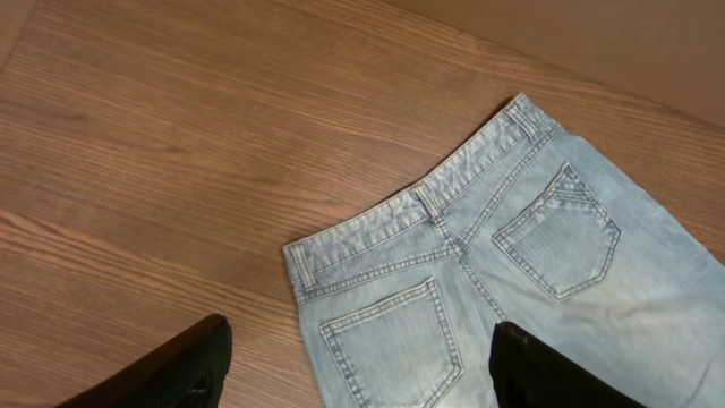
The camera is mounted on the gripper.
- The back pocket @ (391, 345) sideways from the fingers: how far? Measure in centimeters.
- right: 3.0 cm
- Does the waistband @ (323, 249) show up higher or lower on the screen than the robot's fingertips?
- higher
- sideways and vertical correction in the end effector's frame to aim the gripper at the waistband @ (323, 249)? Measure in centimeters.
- left: 4.5 cm, down: 15.2 cm
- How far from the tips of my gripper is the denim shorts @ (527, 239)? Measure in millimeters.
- around 388 mm
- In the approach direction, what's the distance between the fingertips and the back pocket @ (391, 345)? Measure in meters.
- around 0.223 m
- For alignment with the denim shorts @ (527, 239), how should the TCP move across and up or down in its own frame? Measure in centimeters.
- right: 19.2 cm, down: 15.4 cm
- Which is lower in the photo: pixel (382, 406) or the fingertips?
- pixel (382, 406)
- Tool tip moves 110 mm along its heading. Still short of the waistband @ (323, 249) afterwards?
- yes
